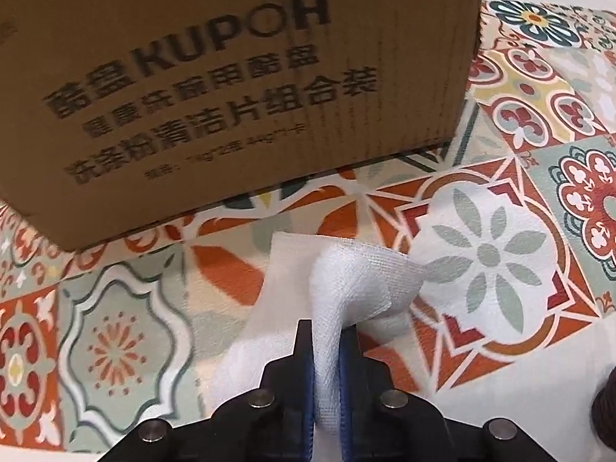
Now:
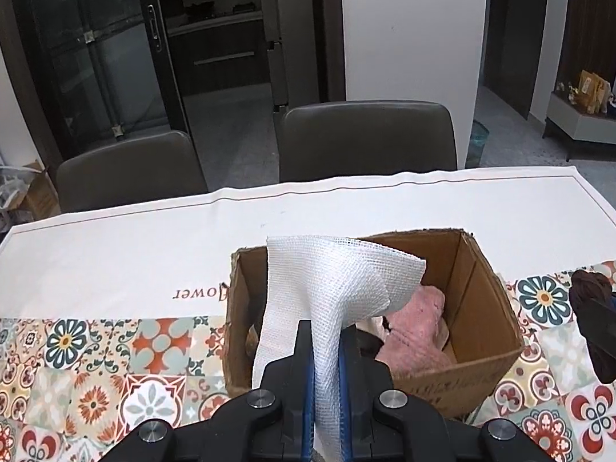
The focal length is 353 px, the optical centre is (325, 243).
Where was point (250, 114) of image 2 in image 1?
out of view
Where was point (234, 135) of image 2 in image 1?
hidden
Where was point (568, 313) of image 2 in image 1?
[576, 39]
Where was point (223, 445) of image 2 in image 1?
on the gripper
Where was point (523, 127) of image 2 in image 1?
out of view
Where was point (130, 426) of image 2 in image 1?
out of view
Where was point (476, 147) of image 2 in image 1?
out of view
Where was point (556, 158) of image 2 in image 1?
out of view
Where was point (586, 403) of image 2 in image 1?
out of view
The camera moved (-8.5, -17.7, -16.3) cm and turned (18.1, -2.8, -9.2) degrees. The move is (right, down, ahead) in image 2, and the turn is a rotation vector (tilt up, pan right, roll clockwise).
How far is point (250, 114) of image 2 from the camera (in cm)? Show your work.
Match in image 1: out of view, so can't triangulate
Estimated depth ≈ 272.0 cm
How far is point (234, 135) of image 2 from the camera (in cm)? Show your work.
Match in image 1: hidden, so can't triangulate
Estimated depth ≈ 244.2 cm
